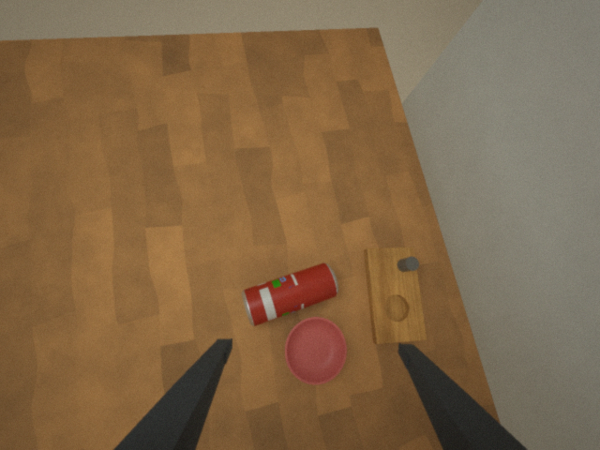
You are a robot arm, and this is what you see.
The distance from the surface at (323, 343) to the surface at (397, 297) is 14.2cm.
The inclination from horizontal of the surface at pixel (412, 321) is 1°.
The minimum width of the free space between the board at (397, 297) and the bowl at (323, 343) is 5.0cm.
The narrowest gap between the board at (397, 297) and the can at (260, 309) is 6.0cm.
